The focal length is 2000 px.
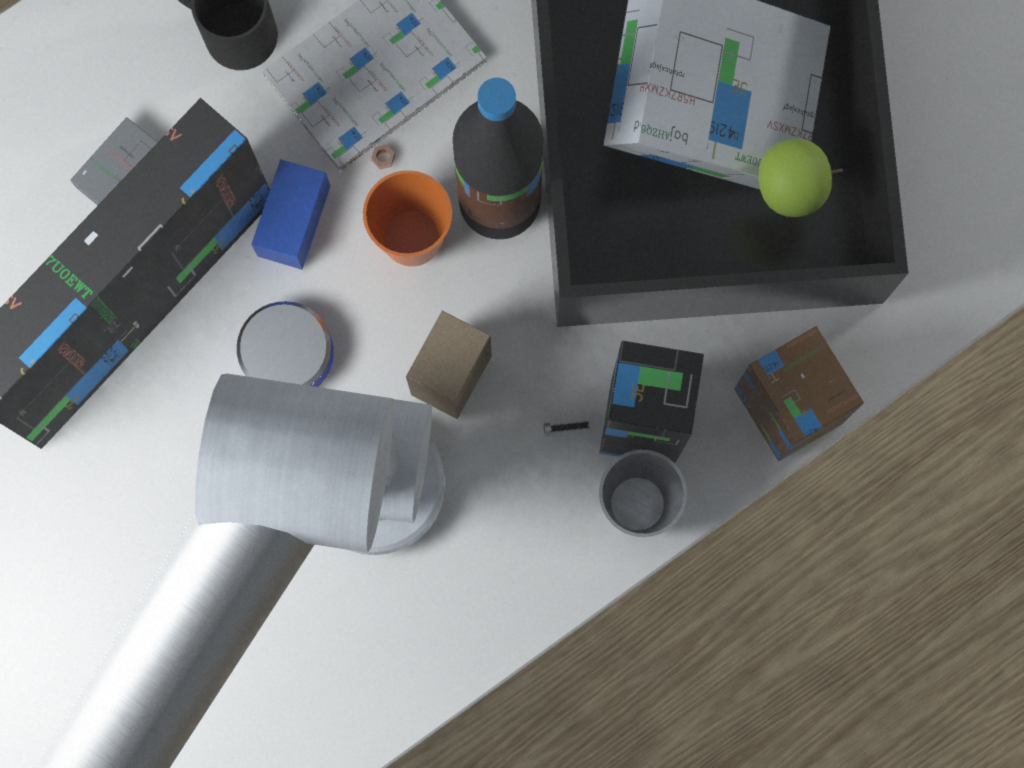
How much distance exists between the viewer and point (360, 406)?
3.991ft

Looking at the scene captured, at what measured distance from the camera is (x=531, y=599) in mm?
1788

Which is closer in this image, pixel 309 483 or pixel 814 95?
pixel 309 483

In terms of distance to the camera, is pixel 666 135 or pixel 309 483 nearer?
pixel 309 483

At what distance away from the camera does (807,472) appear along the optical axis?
2.67m

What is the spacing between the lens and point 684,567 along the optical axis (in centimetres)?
265.0

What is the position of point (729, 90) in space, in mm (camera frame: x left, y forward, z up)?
(-191, 1757, 257)

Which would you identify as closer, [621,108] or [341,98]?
[621,108]

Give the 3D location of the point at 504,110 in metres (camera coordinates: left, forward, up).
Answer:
(0.006, 1.555, 0.212)

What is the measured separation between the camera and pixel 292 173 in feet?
5.94

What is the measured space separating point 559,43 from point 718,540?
0.97 m

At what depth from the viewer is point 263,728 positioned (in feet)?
5.80

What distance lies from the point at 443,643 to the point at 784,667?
0.95 m

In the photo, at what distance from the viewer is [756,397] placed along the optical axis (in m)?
1.75

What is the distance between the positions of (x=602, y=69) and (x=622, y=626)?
0.98 metres

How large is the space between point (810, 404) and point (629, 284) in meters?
0.18

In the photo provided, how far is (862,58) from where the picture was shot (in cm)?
179.8

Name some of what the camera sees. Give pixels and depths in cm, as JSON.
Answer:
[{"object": "box", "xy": [449, 364], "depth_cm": 172.9}, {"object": "bottle", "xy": [498, 162], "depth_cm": 164.1}]
